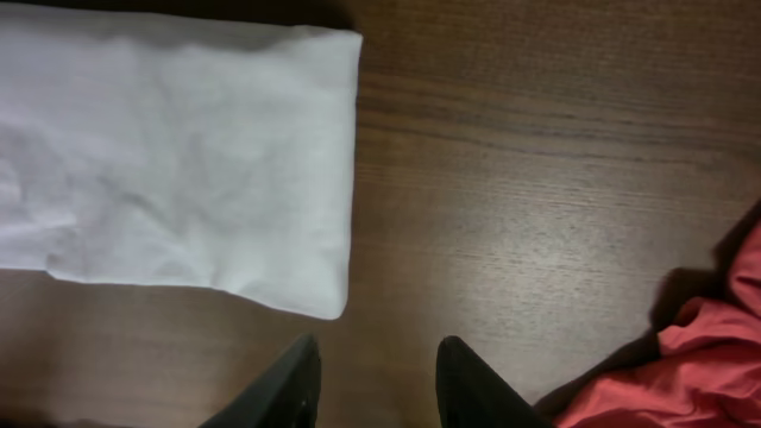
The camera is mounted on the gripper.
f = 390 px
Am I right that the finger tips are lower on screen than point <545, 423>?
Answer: no
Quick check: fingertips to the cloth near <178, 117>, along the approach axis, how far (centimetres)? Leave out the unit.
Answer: 13.1
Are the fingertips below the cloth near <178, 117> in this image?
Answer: yes
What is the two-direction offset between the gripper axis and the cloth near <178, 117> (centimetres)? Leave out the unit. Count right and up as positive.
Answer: (-10.5, 3.3)
